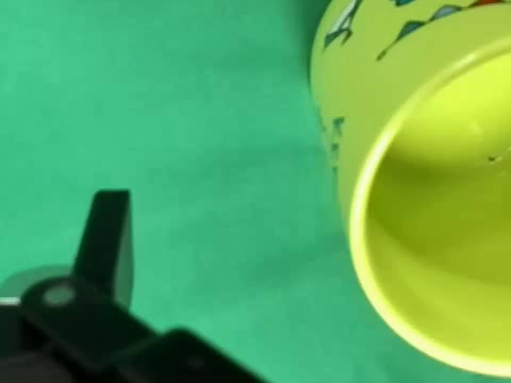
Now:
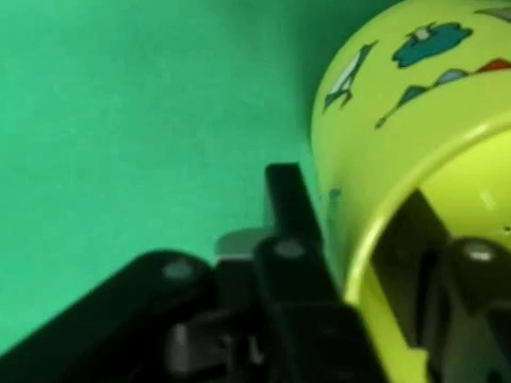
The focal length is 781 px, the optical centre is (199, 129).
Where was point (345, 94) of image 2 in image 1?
[345, 31]
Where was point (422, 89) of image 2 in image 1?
[419, 24]
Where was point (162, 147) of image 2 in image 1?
[167, 84]
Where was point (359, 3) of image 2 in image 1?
out of view
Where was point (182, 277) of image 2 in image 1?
on the gripper
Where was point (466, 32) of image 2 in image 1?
out of view
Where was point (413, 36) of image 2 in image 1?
out of view
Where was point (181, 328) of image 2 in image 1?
on the gripper
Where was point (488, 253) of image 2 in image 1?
on the gripper
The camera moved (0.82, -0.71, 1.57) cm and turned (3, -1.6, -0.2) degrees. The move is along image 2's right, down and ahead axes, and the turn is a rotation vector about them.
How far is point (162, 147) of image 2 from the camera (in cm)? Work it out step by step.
Same point in image 1: (167, 84)
Lens distortion: small
With the camera's turn undone = (167, 84) rotated by (-3, 1.6, 0.2) degrees = (189, 125)
Parallax in x = 189 - 162 = 27 px
Pixels from centre = 189 - 199 = -10 px
Depth = (focal length * move right - pixels from centre * move ahead) / parallax = (781 * 0.82 - (-10) * 1.57) / 27 = (640.42 - (-15.7)) / 27 = 656.12 / 27 = 24.3 cm
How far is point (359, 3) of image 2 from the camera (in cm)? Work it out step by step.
Same point in image 1: out of view, so can't triangulate
Estimated depth: about 22.1 cm
